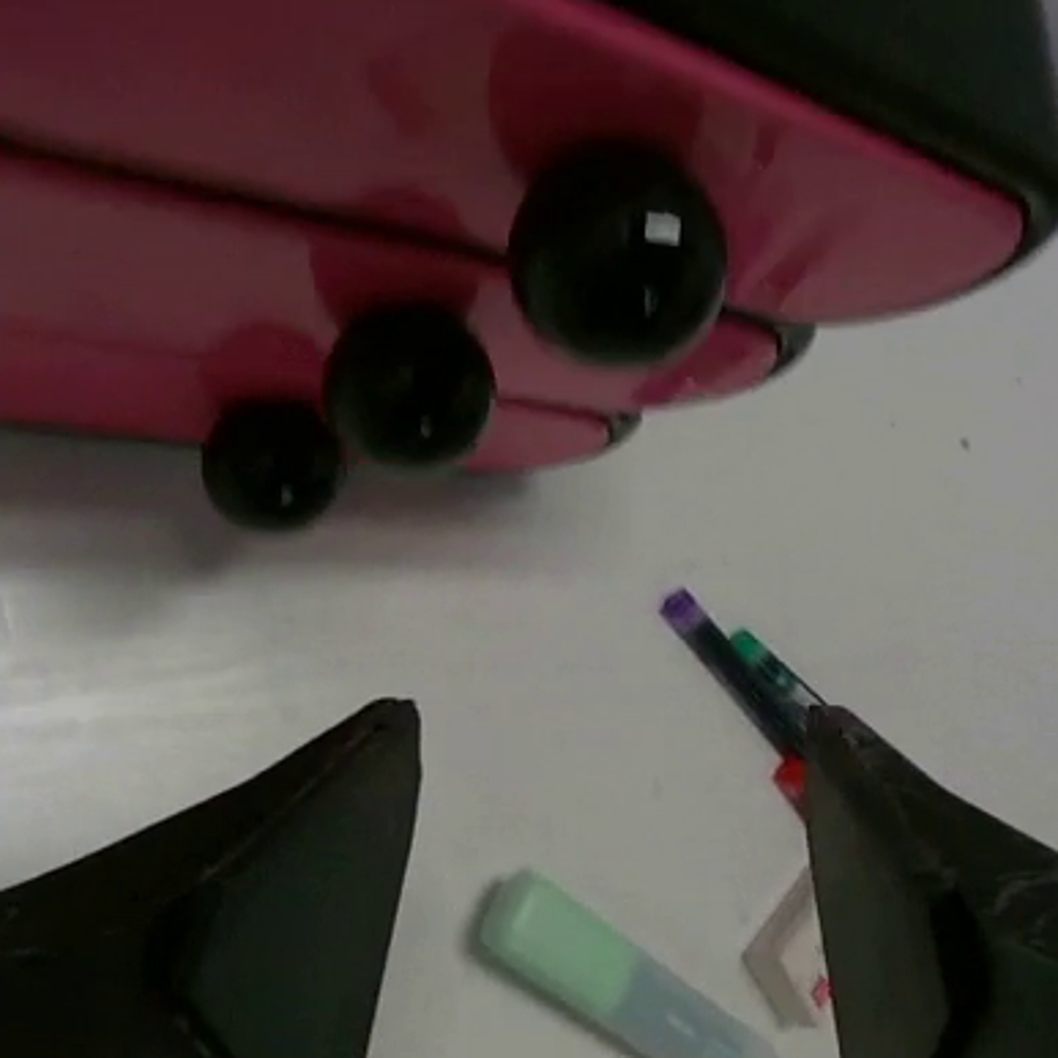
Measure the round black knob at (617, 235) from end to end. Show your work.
Physical span: about 2.9 cm
Edge pixels: (617, 143), (617, 362)
Span in pixels = 362 - 143 = 219 px
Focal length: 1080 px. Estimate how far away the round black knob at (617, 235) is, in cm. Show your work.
Distance from the camera = focal length * physical span / span in pixels = 1080 * 2.9 / 219 = 14.3 cm
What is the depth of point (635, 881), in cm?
32.6
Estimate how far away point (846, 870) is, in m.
0.12
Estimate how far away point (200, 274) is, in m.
0.17
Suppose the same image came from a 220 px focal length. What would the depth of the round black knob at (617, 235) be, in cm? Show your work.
Distance from the camera = focal length * physical span / span in pixels = 220 * 2.9 / 219 = 2.9 cm
